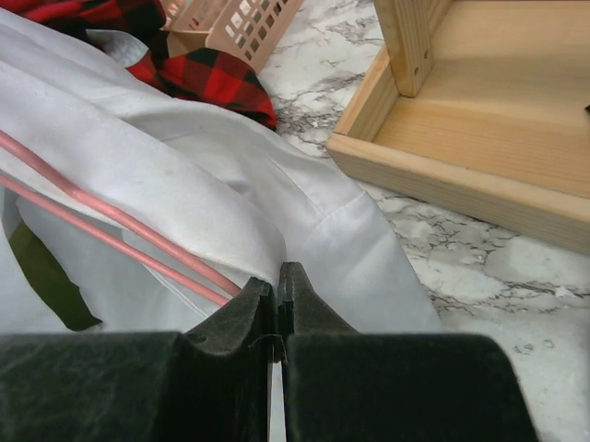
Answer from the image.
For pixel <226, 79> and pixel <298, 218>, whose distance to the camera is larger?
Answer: Pixel <226, 79>
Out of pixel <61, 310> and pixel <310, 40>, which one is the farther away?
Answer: Pixel <310, 40>
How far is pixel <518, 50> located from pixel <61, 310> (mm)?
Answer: 440 mm
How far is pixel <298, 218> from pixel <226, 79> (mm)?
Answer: 307 mm
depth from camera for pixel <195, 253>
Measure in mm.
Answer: 135 mm
